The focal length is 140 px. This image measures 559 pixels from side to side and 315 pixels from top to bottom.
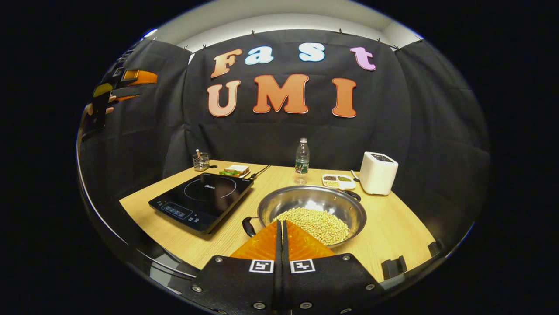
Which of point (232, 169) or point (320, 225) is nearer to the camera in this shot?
point (320, 225)

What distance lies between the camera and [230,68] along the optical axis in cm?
78.1

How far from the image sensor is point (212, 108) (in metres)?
0.891

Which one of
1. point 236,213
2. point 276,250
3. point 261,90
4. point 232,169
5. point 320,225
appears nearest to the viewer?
point 276,250

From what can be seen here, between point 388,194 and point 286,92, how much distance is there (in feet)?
2.748

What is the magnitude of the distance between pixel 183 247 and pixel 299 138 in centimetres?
84.6

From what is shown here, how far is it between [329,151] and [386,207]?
561 mm

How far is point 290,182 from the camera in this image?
646 mm

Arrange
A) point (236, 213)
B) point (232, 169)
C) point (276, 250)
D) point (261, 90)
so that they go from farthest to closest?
point (261, 90) → point (232, 169) → point (236, 213) → point (276, 250)

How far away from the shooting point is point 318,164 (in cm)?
90.2

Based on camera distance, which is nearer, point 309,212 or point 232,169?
point 309,212

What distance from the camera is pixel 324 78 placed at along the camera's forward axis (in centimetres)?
71.5

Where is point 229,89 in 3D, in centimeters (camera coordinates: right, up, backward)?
(-36.6, 57.0, -83.0)

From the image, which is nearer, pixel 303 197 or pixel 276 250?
pixel 276 250

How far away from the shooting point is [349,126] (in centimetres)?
79.1

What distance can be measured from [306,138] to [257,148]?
337 mm

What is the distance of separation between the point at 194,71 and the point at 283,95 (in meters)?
0.885

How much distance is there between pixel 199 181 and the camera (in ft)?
1.553

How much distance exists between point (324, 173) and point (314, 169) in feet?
0.287

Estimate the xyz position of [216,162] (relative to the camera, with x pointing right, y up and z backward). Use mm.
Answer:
(-456, -11, -915)

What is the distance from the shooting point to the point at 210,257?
0.658 feet

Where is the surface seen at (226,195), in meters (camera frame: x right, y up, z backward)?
(-0.170, -0.124, -0.401)

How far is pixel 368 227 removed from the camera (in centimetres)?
29.5
